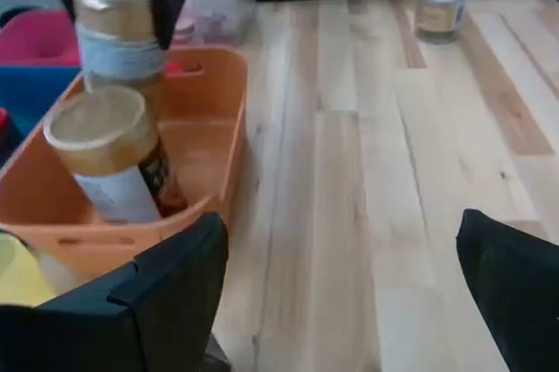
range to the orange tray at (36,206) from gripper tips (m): 0.25
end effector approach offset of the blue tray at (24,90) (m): 0.29
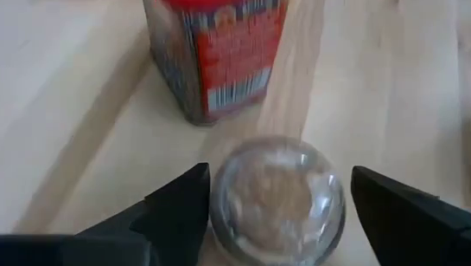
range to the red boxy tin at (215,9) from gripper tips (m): 0.06
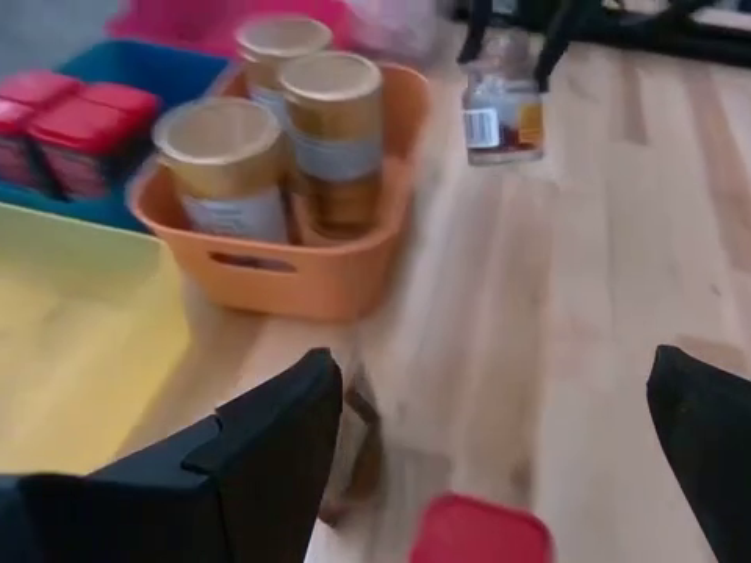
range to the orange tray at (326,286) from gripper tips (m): 0.19
